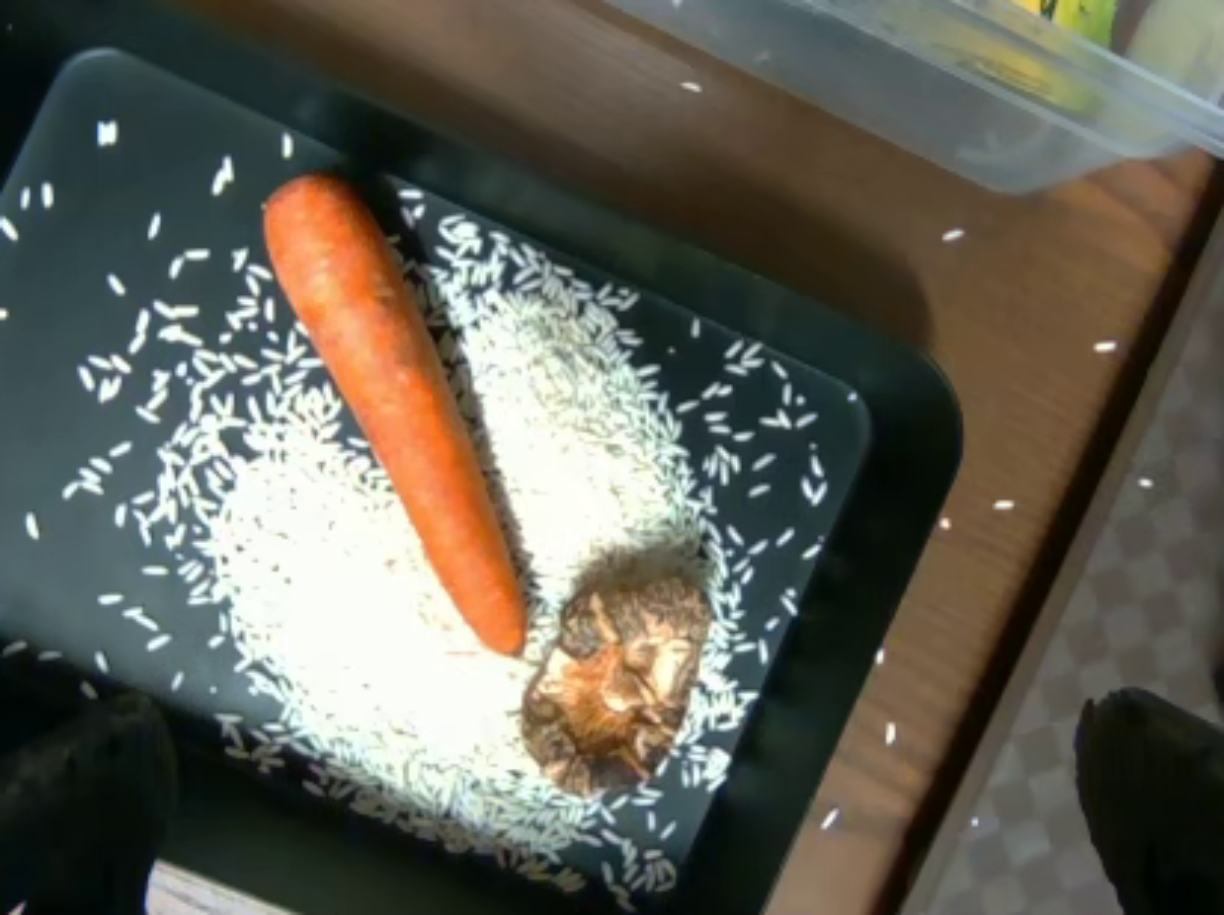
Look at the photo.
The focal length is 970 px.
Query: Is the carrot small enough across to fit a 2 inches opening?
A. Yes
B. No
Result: A
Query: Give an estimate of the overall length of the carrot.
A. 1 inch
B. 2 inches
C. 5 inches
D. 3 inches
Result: C
